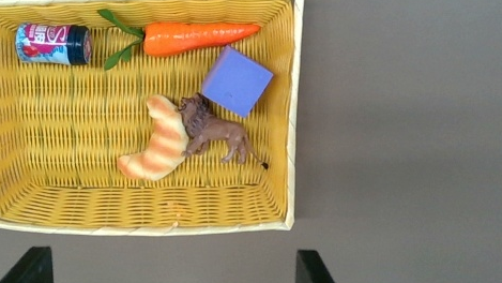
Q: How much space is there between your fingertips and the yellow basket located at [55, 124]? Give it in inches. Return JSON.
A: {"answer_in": 17.1}
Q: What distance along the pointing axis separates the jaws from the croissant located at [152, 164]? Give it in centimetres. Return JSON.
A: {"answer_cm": 36.2}
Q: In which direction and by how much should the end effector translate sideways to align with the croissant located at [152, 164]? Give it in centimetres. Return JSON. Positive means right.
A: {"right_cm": -5.4}
